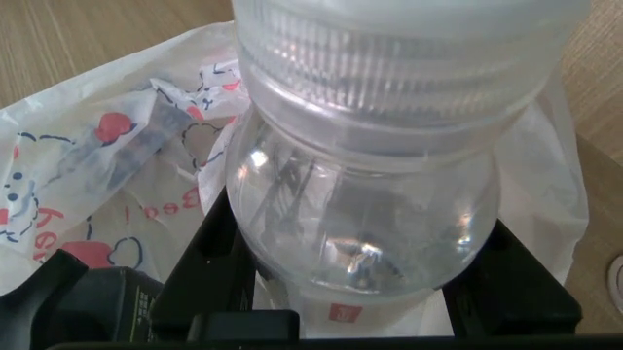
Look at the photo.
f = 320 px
What is the depth value of the bag at (88, 166)? In cm, please. Number only.
21.7
Depth check: is pixel (22, 269) in front of pixel (123, 213) from the camera's point of view?
Yes.
does pixel (134, 66) exceed 40 cm in distance from the camera
No.
Please compare pixel (129, 327) and pixel (142, 240) and say which is nearer to the camera.
pixel (129, 327)
Distance, pixel (129, 327) to the bag at (88, 166)? In cm, please. Number only.
14.8
What's the depth of pixel (151, 262) in this frame? In cm, please. Number only.
21.7
In this picture, how far from the camera is pixel (90, 232)? In cm, please. Number only.
22.3
